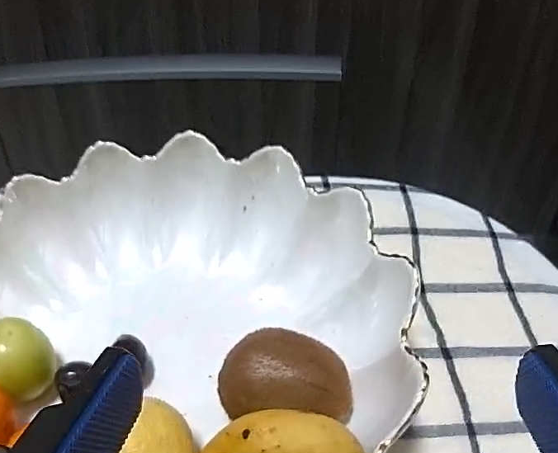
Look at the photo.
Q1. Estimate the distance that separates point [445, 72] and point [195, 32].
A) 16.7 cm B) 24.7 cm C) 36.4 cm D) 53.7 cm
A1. C)

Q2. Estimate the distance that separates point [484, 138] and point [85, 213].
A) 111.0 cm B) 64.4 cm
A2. B)

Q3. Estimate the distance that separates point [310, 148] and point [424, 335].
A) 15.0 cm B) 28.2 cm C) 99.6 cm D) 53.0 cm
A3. D)

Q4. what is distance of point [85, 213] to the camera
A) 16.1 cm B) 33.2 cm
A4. B)

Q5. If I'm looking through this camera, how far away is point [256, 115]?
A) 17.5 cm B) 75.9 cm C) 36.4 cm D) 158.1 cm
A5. B)

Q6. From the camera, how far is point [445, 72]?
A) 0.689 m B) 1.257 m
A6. A)

